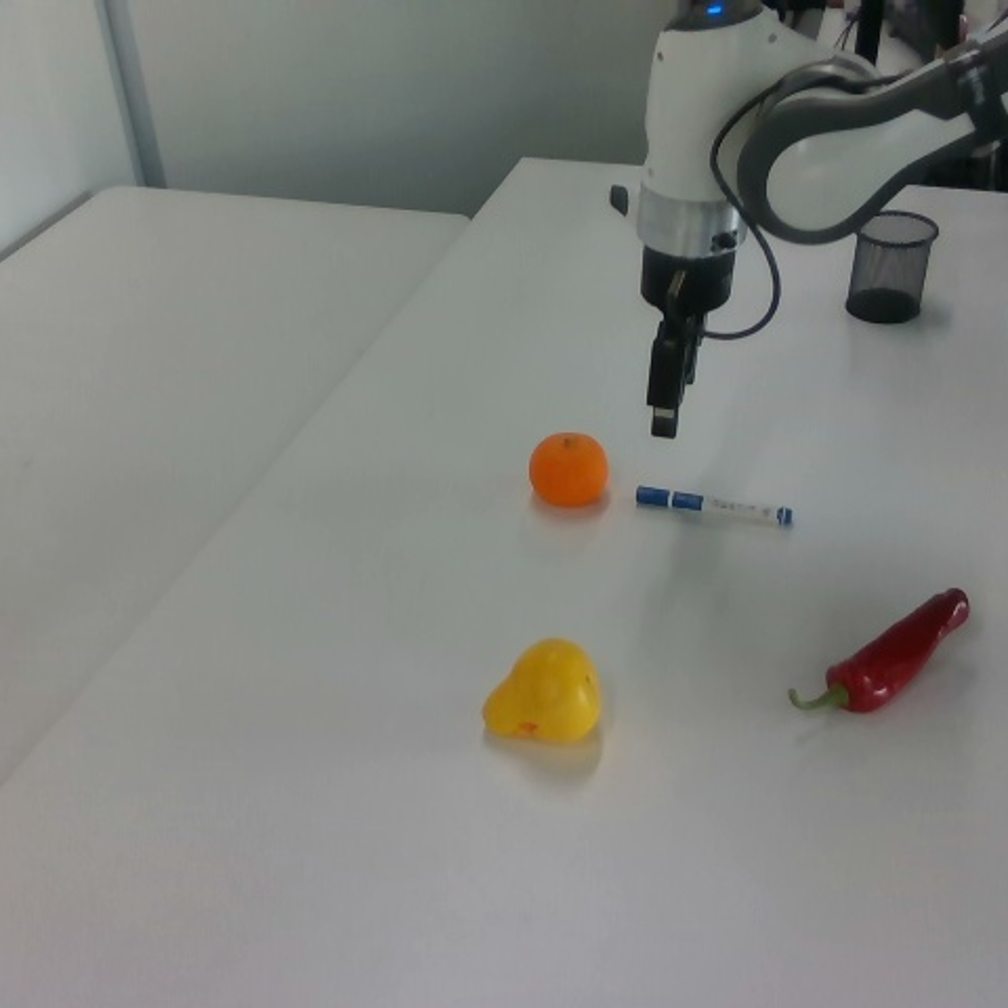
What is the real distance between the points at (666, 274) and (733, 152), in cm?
11.1
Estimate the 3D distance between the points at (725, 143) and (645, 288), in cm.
14.5
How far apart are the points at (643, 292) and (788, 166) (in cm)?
22.0
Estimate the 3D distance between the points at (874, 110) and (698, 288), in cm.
22.3
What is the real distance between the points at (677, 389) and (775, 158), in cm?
23.3
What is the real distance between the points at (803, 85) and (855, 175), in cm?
9.1
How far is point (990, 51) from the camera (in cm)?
80.6
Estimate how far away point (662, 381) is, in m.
1.04
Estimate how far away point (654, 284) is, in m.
1.04
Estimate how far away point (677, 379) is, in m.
1.04
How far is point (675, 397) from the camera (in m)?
1.05
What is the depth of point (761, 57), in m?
0.92
